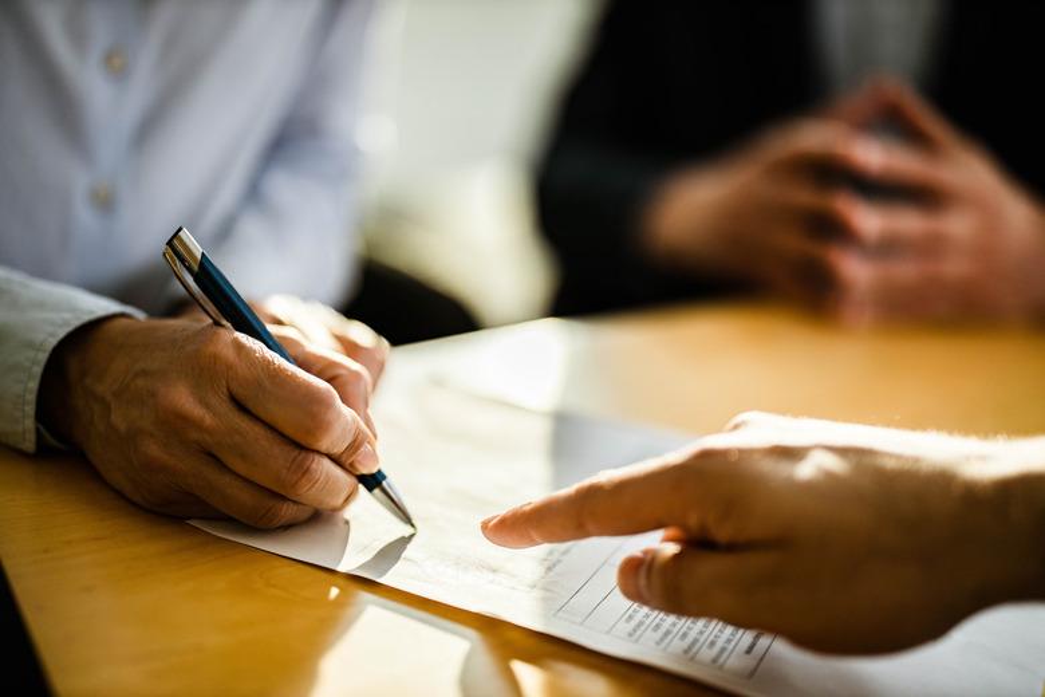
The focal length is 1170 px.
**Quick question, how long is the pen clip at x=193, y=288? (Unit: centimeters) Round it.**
4

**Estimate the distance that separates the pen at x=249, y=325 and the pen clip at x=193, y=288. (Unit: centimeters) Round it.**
2

